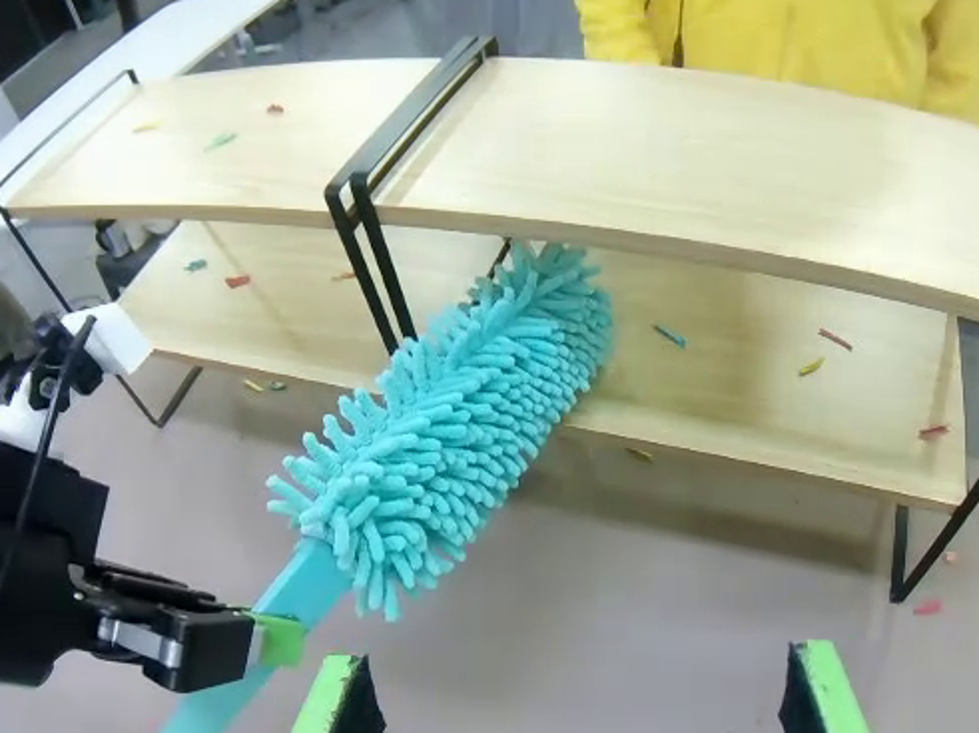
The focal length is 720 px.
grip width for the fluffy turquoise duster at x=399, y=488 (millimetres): 102
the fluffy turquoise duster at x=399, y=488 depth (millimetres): 355
